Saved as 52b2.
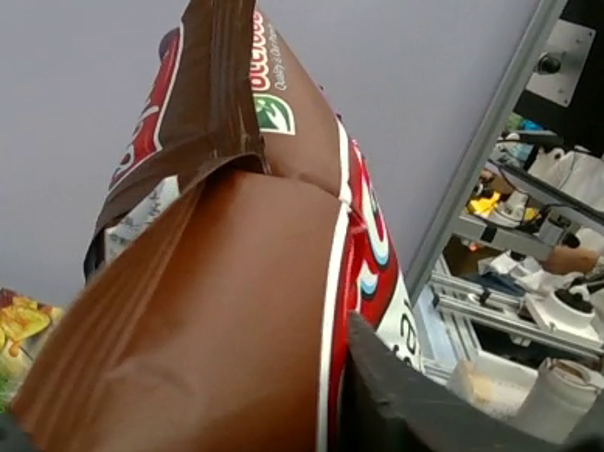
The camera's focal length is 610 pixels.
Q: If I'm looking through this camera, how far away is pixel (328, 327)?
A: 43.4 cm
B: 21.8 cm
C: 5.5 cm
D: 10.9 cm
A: D
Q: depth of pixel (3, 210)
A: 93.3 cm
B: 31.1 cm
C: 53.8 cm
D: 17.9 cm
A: A
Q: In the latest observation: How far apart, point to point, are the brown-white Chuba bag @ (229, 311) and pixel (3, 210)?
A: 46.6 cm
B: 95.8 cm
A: B
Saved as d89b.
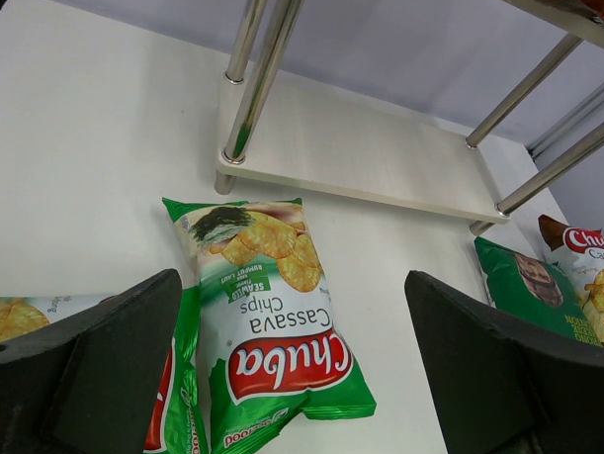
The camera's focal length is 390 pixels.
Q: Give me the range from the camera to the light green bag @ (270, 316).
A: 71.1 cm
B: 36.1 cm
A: B
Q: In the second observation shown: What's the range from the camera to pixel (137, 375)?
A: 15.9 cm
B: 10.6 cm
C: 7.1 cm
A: B
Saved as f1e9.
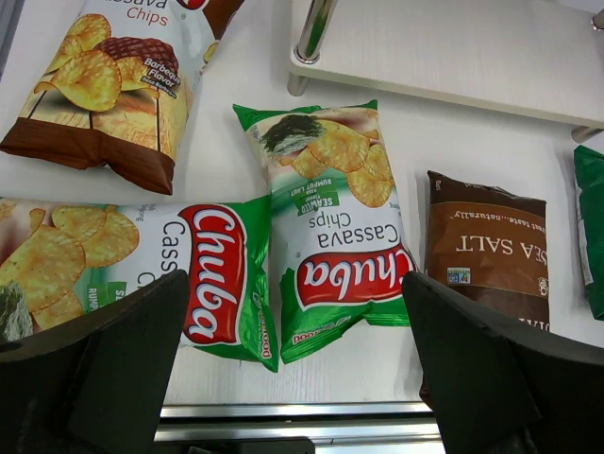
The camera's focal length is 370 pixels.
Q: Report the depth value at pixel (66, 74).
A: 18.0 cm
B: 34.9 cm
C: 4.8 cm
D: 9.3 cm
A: B
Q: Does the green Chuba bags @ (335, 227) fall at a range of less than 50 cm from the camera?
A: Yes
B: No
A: A
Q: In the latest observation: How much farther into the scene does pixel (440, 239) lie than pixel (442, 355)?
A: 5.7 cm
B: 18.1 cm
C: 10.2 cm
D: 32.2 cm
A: D
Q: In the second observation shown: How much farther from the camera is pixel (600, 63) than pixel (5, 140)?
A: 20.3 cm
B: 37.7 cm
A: B
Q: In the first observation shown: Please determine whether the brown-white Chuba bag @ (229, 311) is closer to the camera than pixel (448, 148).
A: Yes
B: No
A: A
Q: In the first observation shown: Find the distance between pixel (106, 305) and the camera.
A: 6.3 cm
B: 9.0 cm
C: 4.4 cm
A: B
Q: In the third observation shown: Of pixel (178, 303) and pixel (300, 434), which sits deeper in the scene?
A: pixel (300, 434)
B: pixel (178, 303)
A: A
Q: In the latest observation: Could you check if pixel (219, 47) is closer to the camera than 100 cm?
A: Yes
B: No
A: A
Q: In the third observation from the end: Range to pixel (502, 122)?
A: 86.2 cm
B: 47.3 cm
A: A
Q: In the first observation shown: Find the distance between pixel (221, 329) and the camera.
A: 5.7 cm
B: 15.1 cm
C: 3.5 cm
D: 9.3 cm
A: D
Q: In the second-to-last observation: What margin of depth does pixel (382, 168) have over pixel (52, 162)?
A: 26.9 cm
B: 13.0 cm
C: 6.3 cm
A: B
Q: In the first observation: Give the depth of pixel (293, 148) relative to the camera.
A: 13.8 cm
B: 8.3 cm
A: A
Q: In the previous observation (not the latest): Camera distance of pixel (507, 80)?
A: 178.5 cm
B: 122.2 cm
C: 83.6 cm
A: C
